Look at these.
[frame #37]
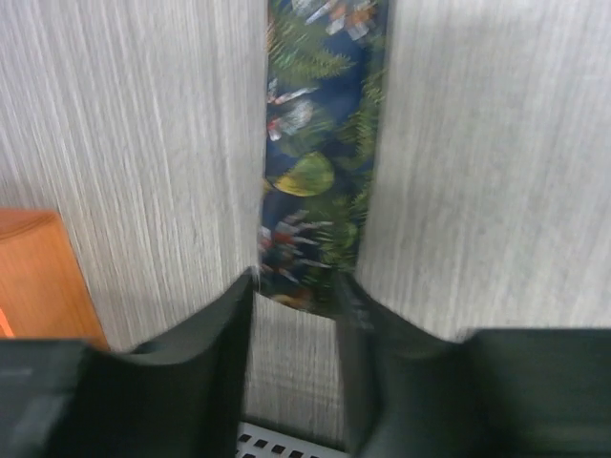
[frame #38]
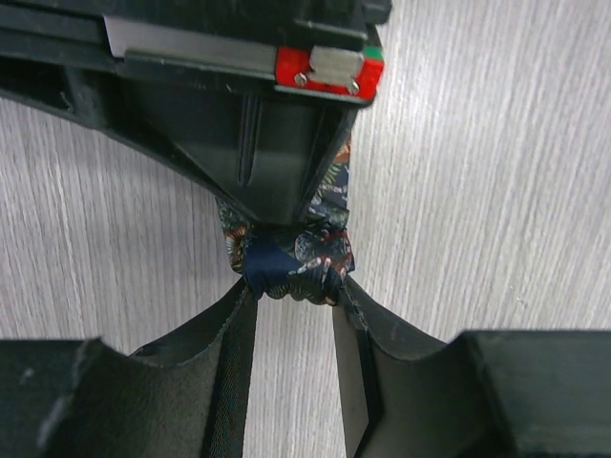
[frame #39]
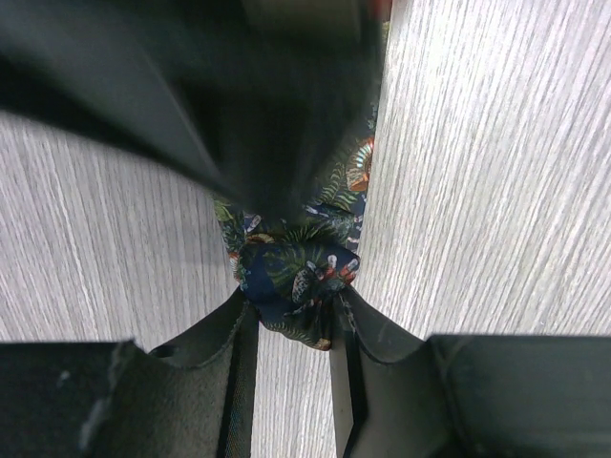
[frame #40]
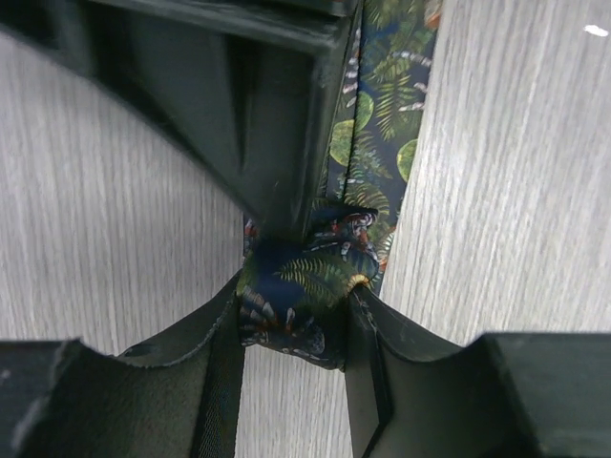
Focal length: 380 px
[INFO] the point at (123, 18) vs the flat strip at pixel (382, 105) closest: the point at (123, 18)
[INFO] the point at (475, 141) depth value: 15.1cm
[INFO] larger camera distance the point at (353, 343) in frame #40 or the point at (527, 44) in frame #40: the point at (527, 44) in frame #40
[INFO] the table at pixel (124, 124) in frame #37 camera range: 18.1cm
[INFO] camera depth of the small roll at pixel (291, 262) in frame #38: 12.7cm
